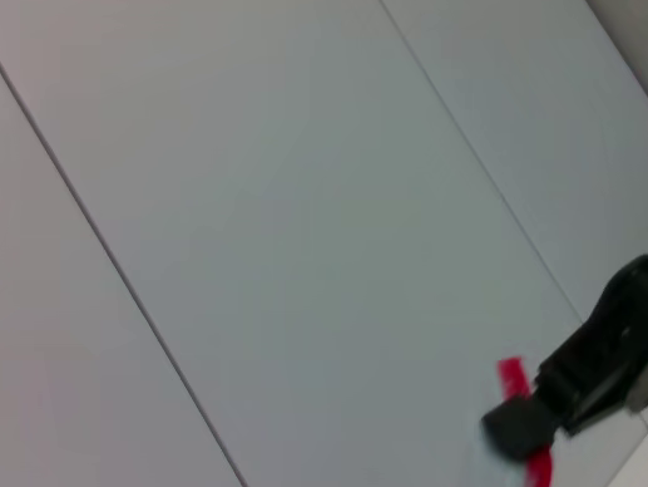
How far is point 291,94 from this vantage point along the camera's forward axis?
1.812 ft

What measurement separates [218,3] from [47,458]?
0.328 m

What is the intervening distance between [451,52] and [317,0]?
0.413ft

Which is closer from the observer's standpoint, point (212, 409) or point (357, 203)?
point (212, 409)

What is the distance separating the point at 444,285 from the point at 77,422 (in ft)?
0.910

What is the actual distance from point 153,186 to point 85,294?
3.26 inches

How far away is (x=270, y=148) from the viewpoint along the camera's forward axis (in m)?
0.526

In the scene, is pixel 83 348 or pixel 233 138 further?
pixel 233 138

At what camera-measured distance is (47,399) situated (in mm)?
395

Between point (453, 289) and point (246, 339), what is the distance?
0.570 feet

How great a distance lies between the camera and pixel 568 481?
21.88 inches

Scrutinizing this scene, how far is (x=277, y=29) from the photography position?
567 mm

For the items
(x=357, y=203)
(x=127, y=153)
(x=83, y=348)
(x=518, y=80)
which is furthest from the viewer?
(x=518, y=80)

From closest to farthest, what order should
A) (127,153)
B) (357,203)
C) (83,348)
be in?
(83,348) → (127,153) → (357,203)

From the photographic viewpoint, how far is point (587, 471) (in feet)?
1.862

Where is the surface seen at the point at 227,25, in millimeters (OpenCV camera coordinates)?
(-68, -153, 545)

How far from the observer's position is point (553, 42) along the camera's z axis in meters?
0.709

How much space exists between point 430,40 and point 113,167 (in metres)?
0.303

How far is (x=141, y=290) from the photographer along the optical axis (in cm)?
44.4

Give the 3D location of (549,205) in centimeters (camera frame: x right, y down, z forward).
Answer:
(18.8, -3.2, 63.9)

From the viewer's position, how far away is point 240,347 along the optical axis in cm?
46.3

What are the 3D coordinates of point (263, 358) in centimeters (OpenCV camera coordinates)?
(-3.7, 7.1, 46.9)

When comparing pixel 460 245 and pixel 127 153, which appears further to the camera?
pixel 460 245
